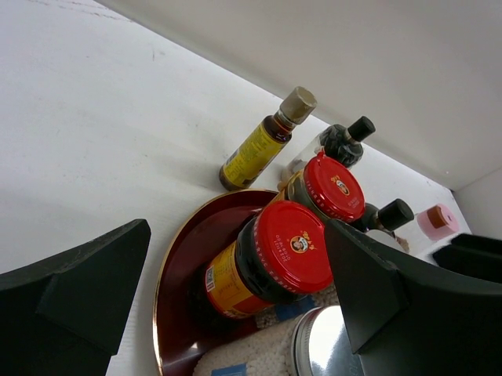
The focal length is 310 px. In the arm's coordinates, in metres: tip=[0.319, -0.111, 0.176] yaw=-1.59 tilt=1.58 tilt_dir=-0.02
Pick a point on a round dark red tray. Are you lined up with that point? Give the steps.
Round dark red tray: pixel (180, 344)
Spot straight below the gripper: (138, 318)
Offset right in the picture ≈ 0.038 m
Offset up in the picture ≈ -0.015 m
Picture right, in the arm's axes = (cos(yaw), sin(yaw)) = (cos(-1.59), sin(-1.59)) = (-0.019, -1.000)
Picture up, in the arm's axes = (-sin(yaw), cos(yaw)) = (1.000, -0.019)
Move = offset right × picture right + offset up × picture up = 0.038 × (-0.019, -1.000) + (-0.015) × (1.000, -0.019) = (-0.016, -0.038) m
Goal = tip + move = (0.319, -0.111) + (-0.016, -0.038) = (0.303, -0.149) m
Distance to move = √((-0.016)² + (-0.038)²) = 0.041 m
Lined up (within 0.02 m)? 0.041 ≥ 0.02, so no
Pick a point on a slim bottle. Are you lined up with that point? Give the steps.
Slim bottle: pixel (271, 136)
Spot straight below the gripper: (138, 318)
Offset right in the picture ≈ 0.070 m
Offset up in the picture ≈ 0.167 m
Picture right, in the arm's axes = (cos(yaw), sin(yaw)) = (cos(-1.59), sin(-1.59)) = (-0.019, -1.000)
Picture up, in the arm's axes = (-sin(yaw), cos(yaw)) = (1.000, -0.019)
Move = offset right × picture right + offset up × picture up = 0.070 × (-0.019, -1.000) + 0.167 × (1.000, -0.019) = (0.166, -0.073) m
Goal = tip + move = (0.319, -0.111) + (0.166, -0.073) = (0.485, -0.184) m
Distance to move = √(0.166² + (-0.073)²) = 0.181 m
Lined up (within 0.02 m)? 0.181 ≥ 0.02, so no
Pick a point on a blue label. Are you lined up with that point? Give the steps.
Blue label: pixel (285, 311)
Spot straight below the gripper: (138, 318)
Offset right in the picture ≈ 0.109 m
Offset up in the picture ≈ 0.008 m
Picture right, in the arm's axes = (cos(yaw), sin(yaw)) = (cos(-1.59), sin(-1.59)) = (-0.019, -1.000)
Picture up, in the arm's axes = (-sin(yaw), cos(yaw)) = (1.000, -0.019)
Move = offset right × picture right + offset up × picture up = 0.109 × (-0.019, -1.000) + 0.008 × (1.000, -0.019) = (0.006, -0.109) m
Goal = tip + move = (0.319, -0.111) + (0.006, -0.109) = (0.325, -0.220) m
Distance to move = √(0.006² + (-0.109)²) = 0.109 m
Lined up (within 0.02 m)? 0.109 ≥ 0.02, so no
